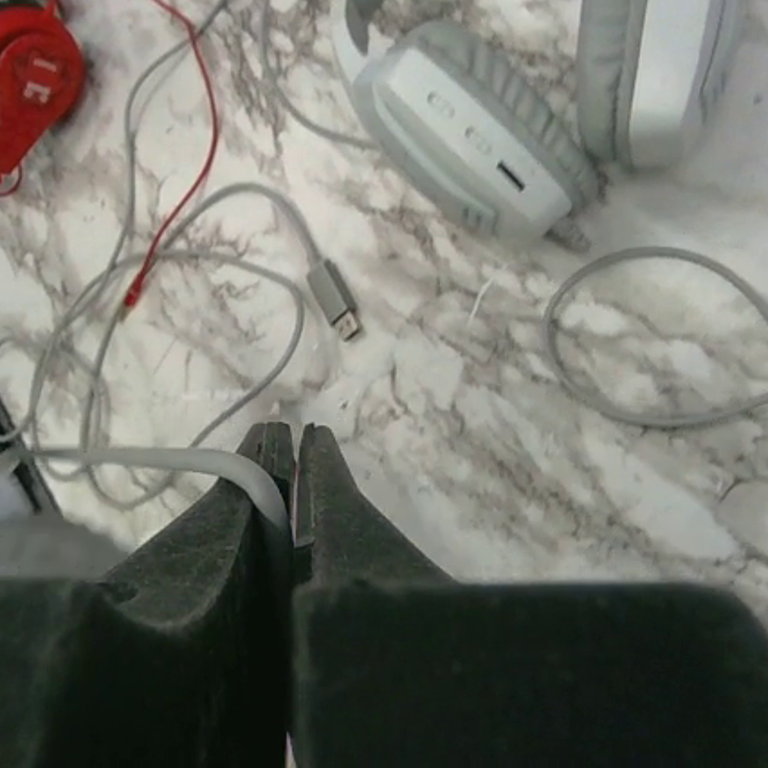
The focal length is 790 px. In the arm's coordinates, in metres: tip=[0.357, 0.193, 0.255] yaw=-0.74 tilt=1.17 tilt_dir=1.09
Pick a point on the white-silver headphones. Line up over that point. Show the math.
White-silver headphones: pixel (458, 118)
Going straight down, the gripper lands at: (597, 481)
Gap right in the image ≈ -0.023 m
Gap up in the image ≈ 0.142 m
Image right, in the arm's axes = (cos(yaw), sin(yaw)) = (cos(-0.74), sin(-0.74)) = (0.738, -0.674)
Image up, in the arm's axes = (-sin(yaw), cos(yaw)) = (0.674, 0.738)
Move = gap right × image right + gap up × image up = -0.023 × (0.738, -0.674) + 0.142 × (0.674, 0.738) = (0.079, 0.120) m
Goal = tip + move = (0.357, 0.193) + (0.079, 0.120) = (0.436, 0.313) m
Distance to move = √(0.079² + 0.120²) = 0.144 m
Lined up before the move (within 0.02 m)? 0.144 ≥ 0.02, so no
